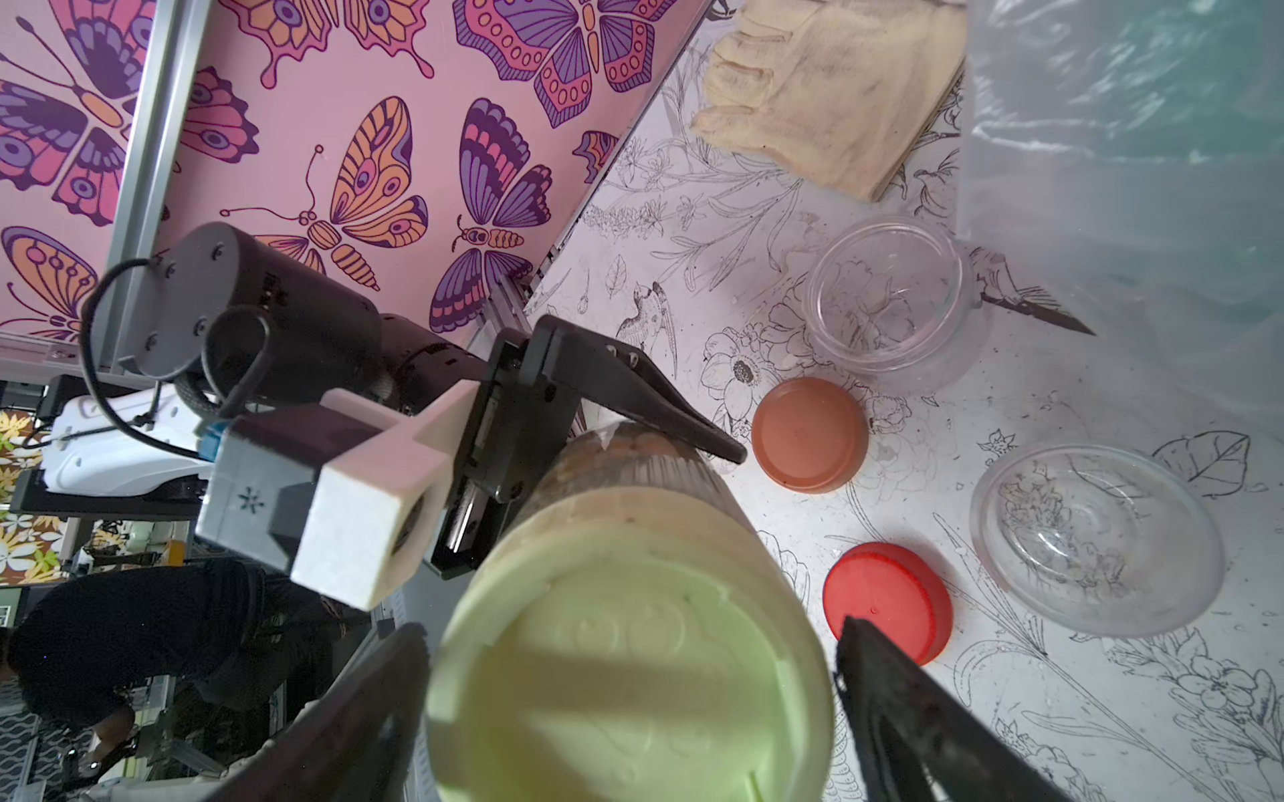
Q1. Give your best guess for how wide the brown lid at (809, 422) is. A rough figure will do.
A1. 0.08 metres

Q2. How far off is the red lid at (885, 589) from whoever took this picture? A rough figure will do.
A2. 0.28 metres

